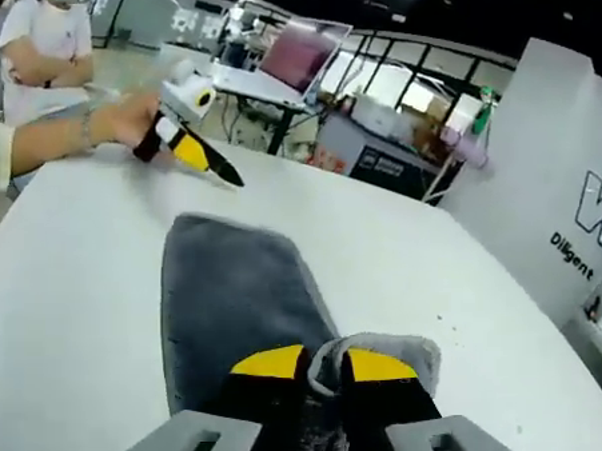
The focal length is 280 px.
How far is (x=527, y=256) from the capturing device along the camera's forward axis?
1875 millimetres

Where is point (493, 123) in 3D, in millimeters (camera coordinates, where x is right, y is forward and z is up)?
(1825, 2118, 976)

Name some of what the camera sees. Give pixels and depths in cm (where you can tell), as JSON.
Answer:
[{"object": "towel", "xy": [228, 300], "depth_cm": 25.2}, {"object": "laptop", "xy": [299, 56], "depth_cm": 68.4}, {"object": "white table", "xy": [63, 287]}, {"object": "white shirt", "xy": [47, 40]}]

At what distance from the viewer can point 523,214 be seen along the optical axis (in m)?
1.93

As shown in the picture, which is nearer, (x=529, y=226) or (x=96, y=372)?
(x=96, y=372)

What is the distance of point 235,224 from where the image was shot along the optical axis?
1.197 ft

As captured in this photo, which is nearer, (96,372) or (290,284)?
(96,372)

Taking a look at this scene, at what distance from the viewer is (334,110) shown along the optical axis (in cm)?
240.9

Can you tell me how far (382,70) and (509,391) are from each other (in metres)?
5.32

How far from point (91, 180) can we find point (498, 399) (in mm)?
630

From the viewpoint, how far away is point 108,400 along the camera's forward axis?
0.435ft

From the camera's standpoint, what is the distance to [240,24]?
14.106 feet

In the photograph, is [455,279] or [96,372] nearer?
[96,372]

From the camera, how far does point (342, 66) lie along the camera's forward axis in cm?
525.2

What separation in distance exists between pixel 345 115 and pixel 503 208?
1684mm

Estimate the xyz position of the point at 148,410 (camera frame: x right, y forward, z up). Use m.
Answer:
(-0.107, 0.144, -0.128)

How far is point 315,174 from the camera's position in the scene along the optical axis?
67.7 cm

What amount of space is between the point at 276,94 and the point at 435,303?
57.3 cm
